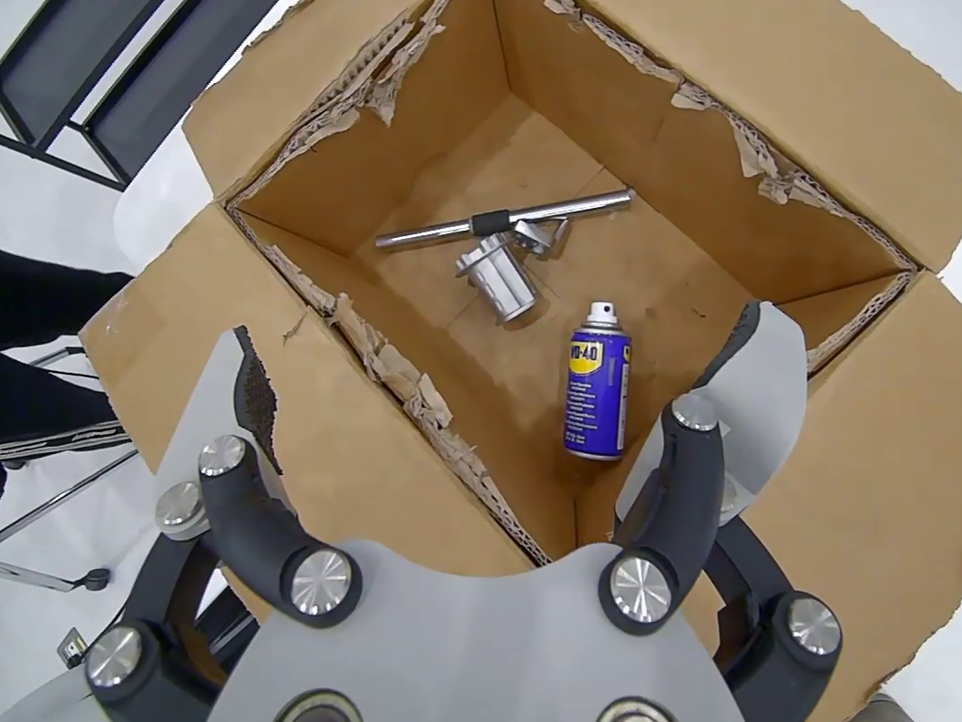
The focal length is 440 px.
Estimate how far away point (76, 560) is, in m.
1.209
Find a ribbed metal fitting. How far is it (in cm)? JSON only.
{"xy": [501, 278], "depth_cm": 34.4}
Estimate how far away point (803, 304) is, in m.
0.282
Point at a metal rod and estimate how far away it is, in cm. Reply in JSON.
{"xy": [504, 219], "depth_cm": 37.5}
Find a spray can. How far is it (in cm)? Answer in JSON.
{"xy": [596, 395], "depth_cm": 31.3}
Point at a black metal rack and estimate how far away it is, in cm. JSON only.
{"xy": [122, 1], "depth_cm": 93.2}
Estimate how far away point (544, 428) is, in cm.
36.5
